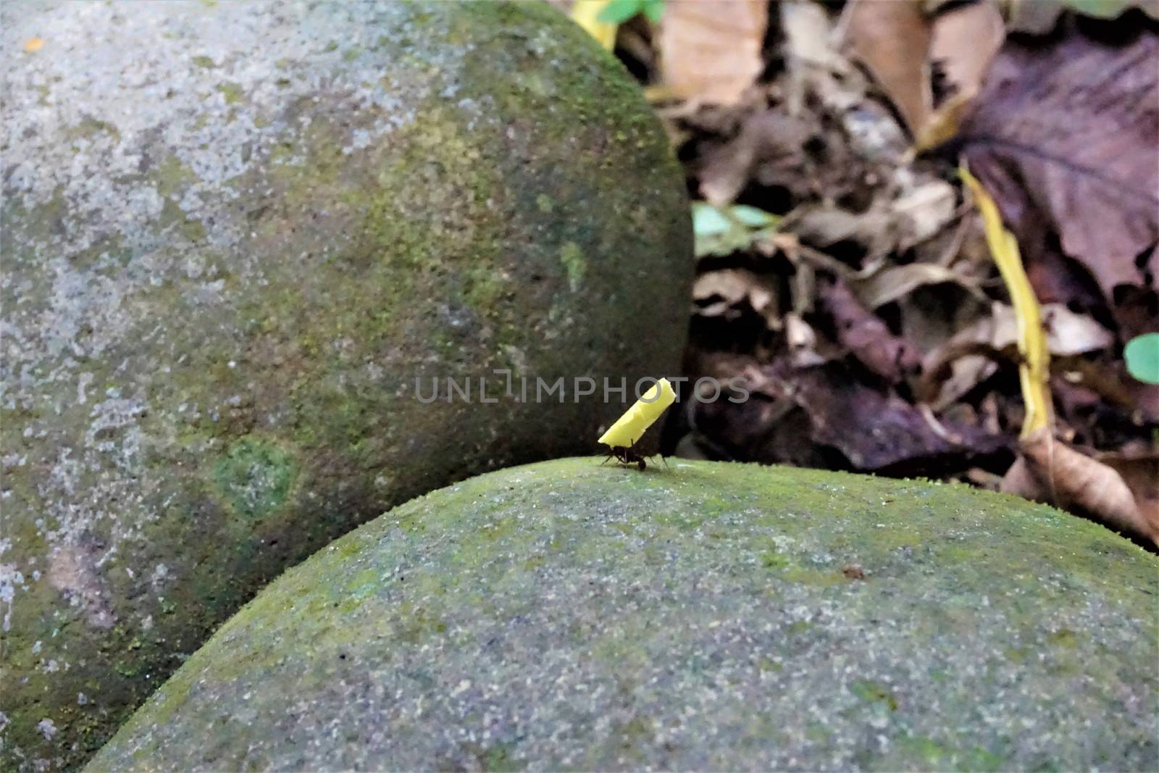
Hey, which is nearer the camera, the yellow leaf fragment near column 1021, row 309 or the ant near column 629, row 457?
the ant

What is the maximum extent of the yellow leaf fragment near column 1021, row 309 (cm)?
~5.0 centimetres

